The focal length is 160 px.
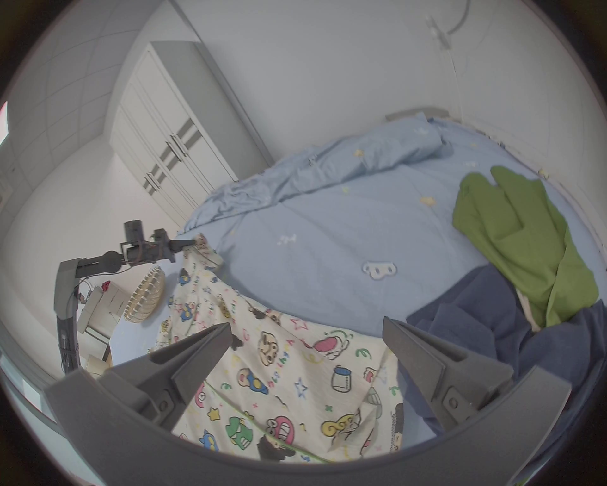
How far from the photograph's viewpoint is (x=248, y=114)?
124.5 cm

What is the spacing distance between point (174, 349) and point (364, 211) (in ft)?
1.21

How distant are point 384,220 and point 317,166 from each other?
34.1 cm

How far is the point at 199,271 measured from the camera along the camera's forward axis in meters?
0.36

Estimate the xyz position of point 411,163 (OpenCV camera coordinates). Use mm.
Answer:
(320, -237, 402)

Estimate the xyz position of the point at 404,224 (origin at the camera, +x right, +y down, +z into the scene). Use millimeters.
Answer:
(188, -35, 274)

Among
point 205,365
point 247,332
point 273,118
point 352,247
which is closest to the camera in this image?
point 205,365

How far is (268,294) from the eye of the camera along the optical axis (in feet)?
0.98

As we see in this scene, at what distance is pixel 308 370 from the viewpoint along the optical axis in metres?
0.17

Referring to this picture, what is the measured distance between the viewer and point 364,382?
0.14 metres

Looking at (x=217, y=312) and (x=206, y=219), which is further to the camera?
(x=206, y=219)

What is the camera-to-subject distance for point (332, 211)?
15.67 inches

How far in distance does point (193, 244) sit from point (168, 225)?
89.39 inches

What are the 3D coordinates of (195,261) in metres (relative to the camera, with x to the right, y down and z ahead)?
(-0.283, 0.047, 0.381)

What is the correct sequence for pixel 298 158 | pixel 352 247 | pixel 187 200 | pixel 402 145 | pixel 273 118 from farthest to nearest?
pixel 187 200
pixel 273 118
pixel 298 158
pixel 402 145
pixel 352 247

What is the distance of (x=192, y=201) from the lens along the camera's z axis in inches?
62.33

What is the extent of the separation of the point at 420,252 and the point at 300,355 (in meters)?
0.23

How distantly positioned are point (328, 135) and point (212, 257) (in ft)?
4.50

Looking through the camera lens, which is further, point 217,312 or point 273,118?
point 273,118

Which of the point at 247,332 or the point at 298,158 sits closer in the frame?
the point at 247,332

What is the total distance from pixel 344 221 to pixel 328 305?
0.19m

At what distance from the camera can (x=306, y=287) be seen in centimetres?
27.6

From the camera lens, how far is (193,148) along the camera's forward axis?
1076 millimetres
